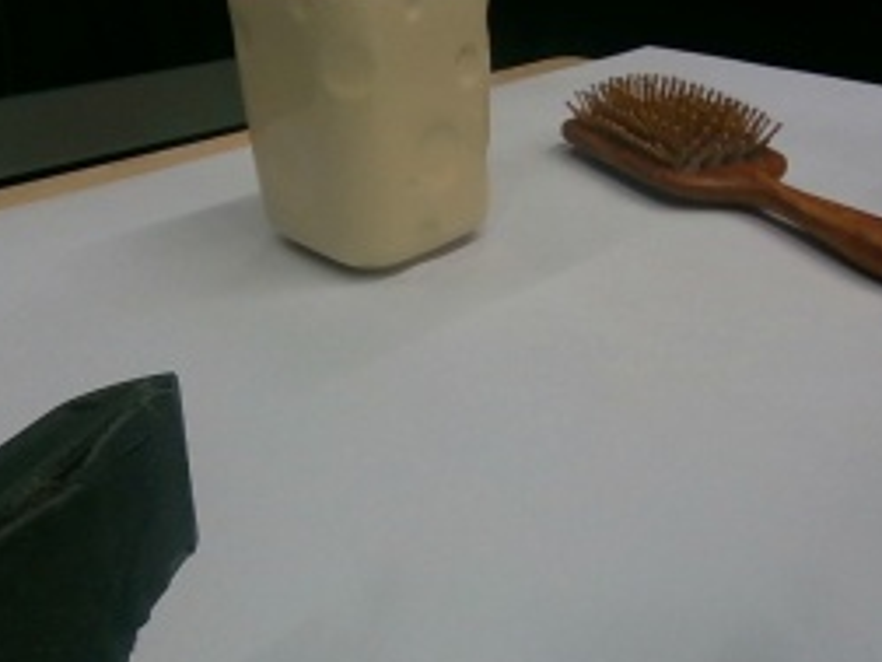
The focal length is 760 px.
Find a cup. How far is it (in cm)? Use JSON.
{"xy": [362, 29], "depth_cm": 26.5}
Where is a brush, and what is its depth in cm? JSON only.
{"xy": [680, 138], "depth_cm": 39.4}
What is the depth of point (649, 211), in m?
0.383
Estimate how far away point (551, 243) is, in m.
0.351
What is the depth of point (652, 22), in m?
1.131
